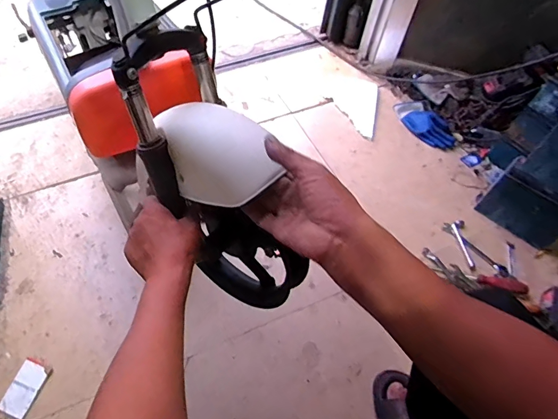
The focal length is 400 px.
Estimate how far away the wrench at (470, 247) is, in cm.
101.9
